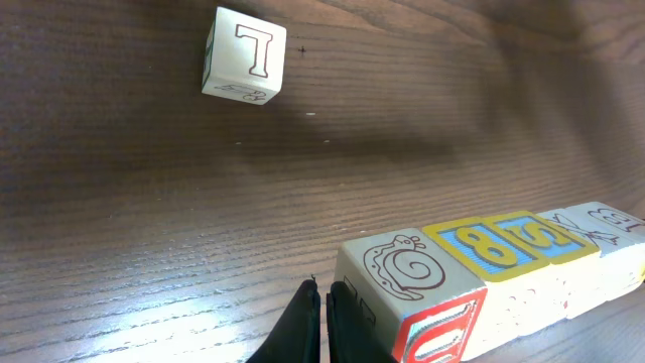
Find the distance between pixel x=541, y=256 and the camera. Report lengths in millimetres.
99 mm
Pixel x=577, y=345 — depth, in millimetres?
314 mm
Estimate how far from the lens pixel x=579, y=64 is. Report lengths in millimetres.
322 mm
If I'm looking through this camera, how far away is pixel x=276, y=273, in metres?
0.17 m
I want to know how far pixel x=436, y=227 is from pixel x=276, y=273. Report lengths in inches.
4 in
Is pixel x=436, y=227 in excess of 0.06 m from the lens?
Yes
